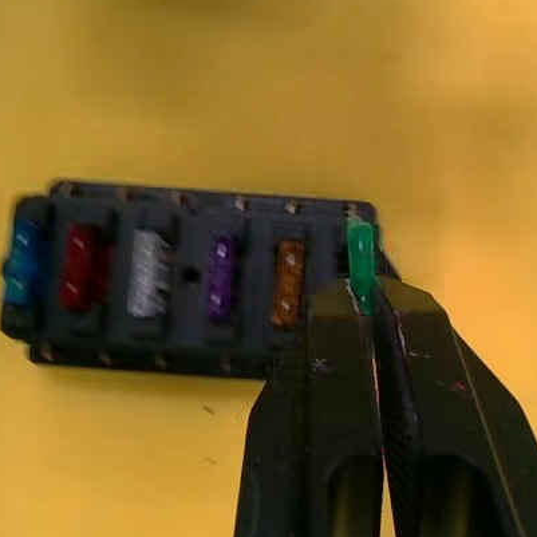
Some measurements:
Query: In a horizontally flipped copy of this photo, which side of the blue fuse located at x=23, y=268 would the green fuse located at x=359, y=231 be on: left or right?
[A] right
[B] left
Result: B
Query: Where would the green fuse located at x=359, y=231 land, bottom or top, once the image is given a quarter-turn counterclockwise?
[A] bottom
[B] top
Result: B
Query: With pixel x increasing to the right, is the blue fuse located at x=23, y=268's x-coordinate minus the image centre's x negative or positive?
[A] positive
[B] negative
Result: B
